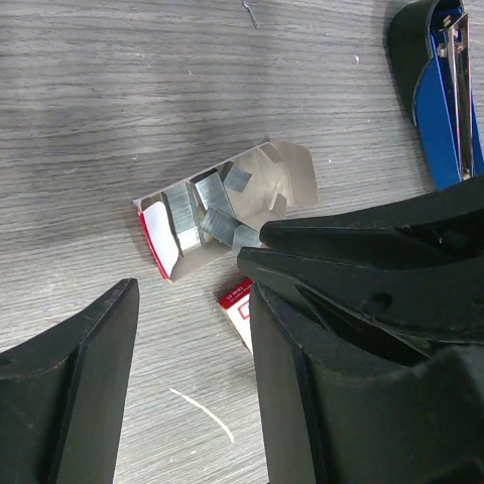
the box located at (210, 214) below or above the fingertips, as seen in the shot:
Above.
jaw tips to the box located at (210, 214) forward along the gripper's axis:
4.8 cm.
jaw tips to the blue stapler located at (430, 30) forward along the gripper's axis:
11.4 cm.
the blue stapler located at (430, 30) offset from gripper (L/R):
Right 11.1 cm.
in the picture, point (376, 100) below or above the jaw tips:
Above.
